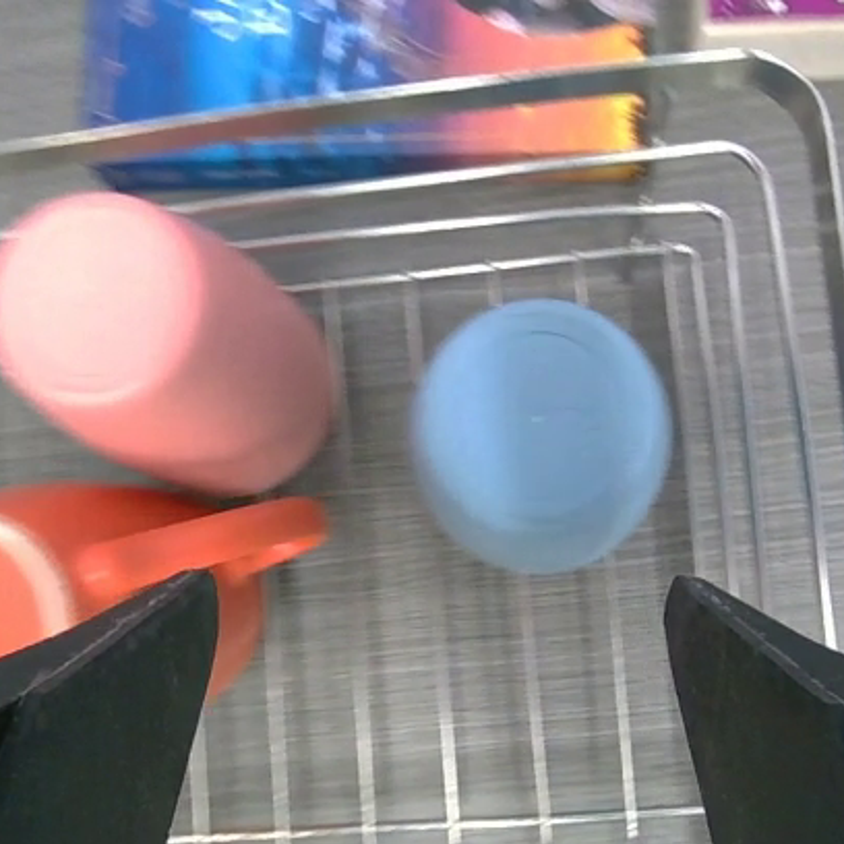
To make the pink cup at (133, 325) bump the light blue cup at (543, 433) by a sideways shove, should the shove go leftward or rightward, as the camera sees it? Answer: rightward
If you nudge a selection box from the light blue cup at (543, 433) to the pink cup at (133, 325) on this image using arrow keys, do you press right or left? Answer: left
